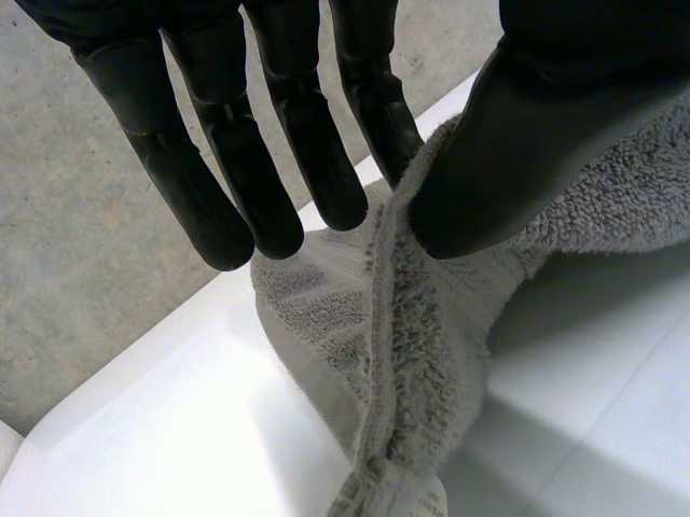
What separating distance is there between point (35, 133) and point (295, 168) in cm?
32.6

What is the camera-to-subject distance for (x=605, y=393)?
0.501 ft

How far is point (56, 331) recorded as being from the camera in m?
0.54

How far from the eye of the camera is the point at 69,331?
541mm

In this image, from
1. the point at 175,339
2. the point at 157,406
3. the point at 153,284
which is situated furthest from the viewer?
the point at 153,284

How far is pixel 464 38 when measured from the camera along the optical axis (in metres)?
0.73

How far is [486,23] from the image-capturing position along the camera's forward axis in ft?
2.46

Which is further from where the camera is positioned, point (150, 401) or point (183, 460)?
point (150, 401)

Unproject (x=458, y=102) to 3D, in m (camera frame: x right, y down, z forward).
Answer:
(0.171, -0.243, 0.641)

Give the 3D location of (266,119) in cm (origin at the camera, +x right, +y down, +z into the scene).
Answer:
(-11.5, -20.8, 61.2)

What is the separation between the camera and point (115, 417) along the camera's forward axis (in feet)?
1.27

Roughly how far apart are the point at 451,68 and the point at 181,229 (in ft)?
1.72

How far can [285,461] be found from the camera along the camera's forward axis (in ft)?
0.70

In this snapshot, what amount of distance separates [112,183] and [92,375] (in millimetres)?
255

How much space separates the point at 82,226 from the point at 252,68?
1.021 feet

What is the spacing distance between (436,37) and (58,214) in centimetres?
63.1

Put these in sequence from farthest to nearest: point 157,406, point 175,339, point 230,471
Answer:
point 175,339, point 157,406, point 230,471

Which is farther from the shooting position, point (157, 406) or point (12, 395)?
point (12, 395)

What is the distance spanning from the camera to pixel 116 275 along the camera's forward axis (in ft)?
1.82

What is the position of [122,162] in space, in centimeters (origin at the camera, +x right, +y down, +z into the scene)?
(-28.8, -12.9, 54.1)

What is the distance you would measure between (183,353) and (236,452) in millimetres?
204

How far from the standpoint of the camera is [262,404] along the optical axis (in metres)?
0.27

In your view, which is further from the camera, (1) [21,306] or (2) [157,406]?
(1) [21,306]
